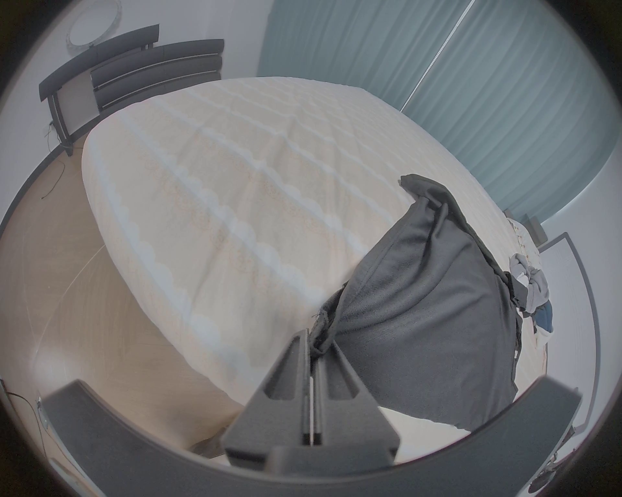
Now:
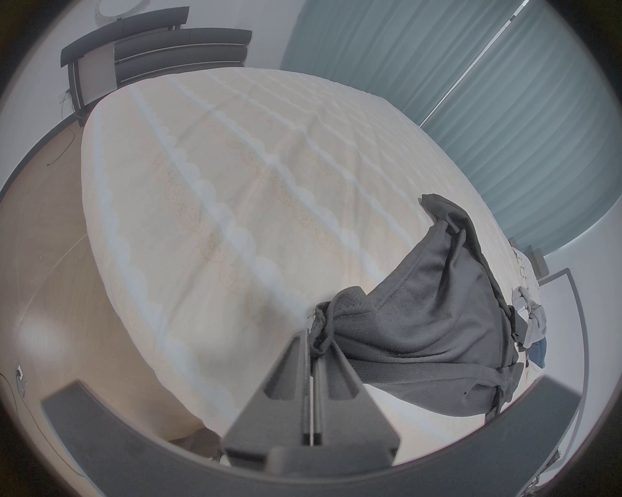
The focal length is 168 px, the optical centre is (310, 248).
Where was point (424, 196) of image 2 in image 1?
[402, 177]
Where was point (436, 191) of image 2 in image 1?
[415, 171]
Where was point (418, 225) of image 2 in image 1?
[398, 204]
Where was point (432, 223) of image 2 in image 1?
[414, 201]
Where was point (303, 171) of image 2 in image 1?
[287, 171]
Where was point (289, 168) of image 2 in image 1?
[275, 170]
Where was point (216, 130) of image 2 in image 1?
[208, 145]
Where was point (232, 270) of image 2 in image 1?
[239, 255]
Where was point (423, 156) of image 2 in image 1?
[403, 140]
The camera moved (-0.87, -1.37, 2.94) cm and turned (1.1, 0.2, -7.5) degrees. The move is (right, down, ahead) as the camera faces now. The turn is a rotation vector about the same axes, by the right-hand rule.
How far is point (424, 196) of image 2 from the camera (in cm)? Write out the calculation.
In image 1: (402, 177)
Lens distortion: too large to triangulate
Depth ~ 24.0 cm
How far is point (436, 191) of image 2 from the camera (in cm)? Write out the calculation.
In image 1: (415, 171)
Lens distortion: too large to triangulate
Depth ~ 30.8 cm
